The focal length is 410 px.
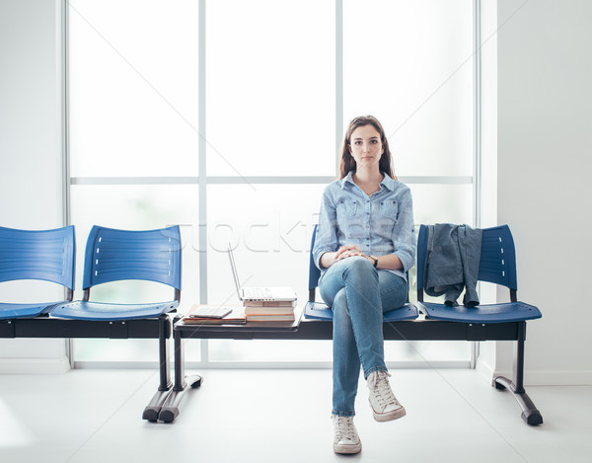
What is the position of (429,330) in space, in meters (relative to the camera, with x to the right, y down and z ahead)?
(0.61, 0.45, 1.88)

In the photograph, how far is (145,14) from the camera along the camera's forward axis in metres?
2.55

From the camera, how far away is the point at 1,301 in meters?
2.51

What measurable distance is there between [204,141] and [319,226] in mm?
968

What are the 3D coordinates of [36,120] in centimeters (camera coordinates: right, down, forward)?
(-157, -67, 248)

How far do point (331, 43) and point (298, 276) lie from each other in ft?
4.87

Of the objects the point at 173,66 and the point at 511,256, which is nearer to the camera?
the point at 511,256

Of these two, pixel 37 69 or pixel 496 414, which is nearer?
pixel 496 414

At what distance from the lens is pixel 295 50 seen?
2576 mm

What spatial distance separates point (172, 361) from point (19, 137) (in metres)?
1.65

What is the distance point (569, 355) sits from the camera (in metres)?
2.38

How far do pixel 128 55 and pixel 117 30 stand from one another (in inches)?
6.7

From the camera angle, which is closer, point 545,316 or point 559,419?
point 559,419

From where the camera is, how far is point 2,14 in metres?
2.46

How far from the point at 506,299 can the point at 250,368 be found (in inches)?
62.8

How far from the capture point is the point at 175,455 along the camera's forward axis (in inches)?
62.7

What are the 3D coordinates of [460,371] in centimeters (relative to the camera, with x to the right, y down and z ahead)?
(102, 87, 254)

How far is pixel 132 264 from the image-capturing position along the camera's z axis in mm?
2318

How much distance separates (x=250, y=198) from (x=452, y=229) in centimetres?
122

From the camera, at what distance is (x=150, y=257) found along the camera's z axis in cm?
232

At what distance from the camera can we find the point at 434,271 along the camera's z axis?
83.8 inches
